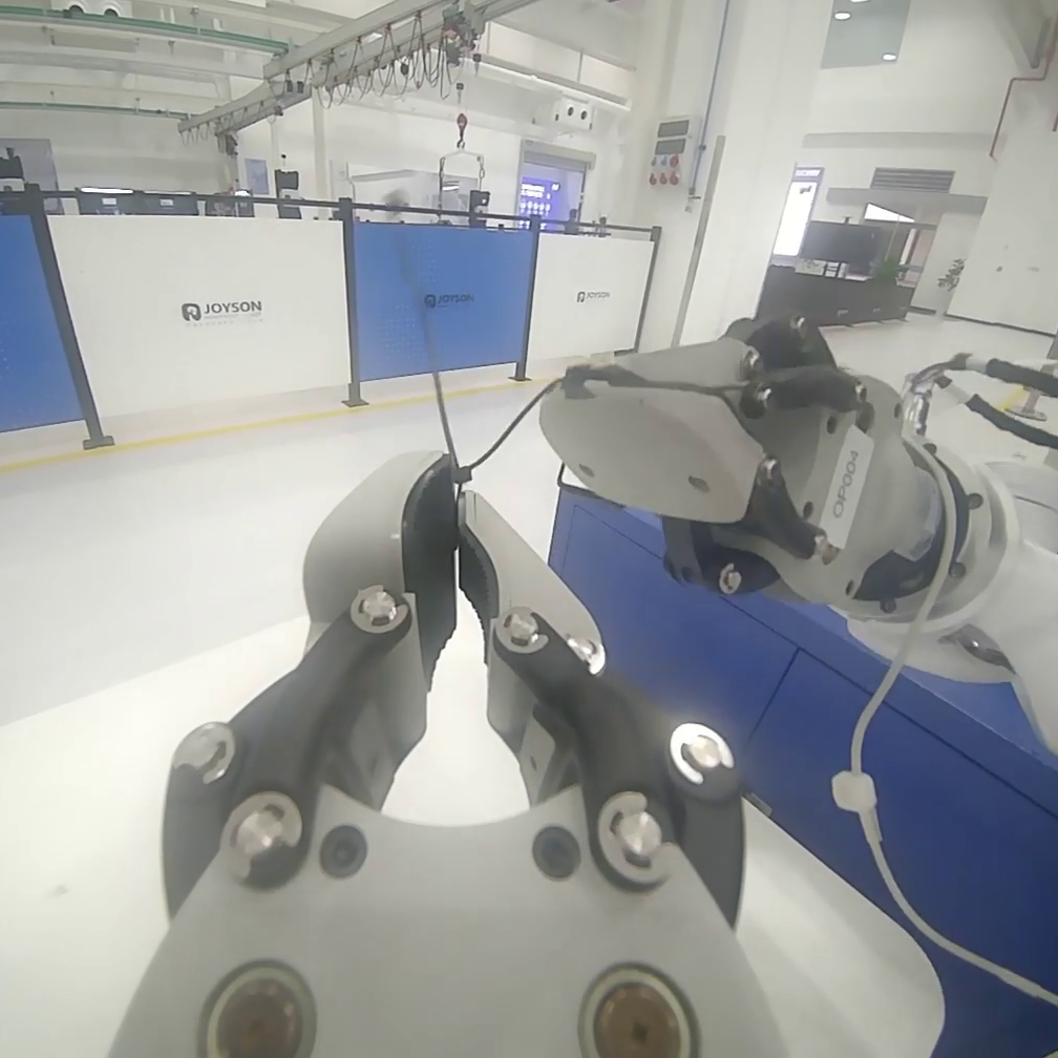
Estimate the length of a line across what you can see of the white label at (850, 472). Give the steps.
Real span ≈ 4.2 cm
Edge pixels: (830, 542), (863, 432)
Span in the image = √((863 − 830)² + (542 − 432)²) = 115 px
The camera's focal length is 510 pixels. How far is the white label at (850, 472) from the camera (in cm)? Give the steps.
Distance from the camera = focal length × real span / span in the image = 510 × 4.2 / 115 = 18.6 cm
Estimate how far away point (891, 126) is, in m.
5.049
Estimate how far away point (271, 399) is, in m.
3.147
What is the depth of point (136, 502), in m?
2.109
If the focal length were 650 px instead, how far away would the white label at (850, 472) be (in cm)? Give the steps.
Distance from the camera = focal length × real span / span in the image = 650 × 4.2 / 115 = 23.7 cm
